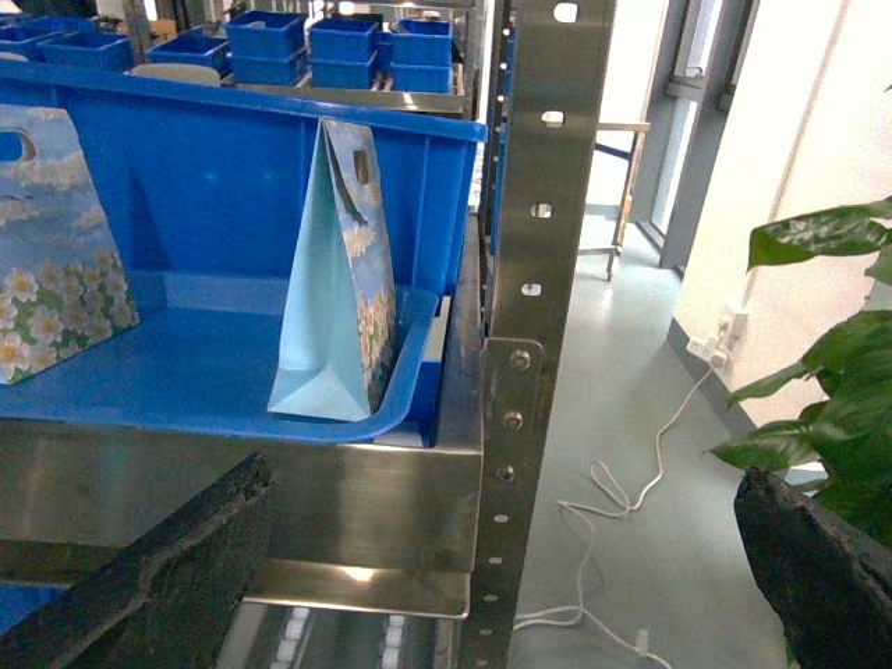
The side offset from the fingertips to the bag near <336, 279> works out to 7.1cm to the left.
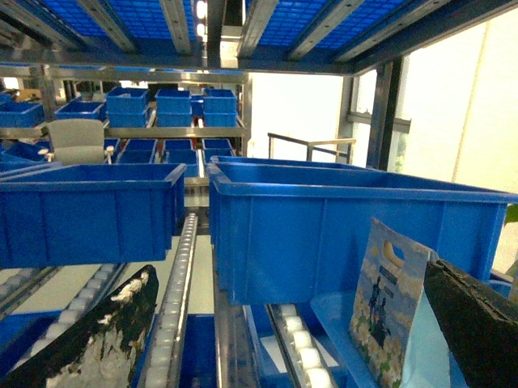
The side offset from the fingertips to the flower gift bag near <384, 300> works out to 11.4cm to the right.
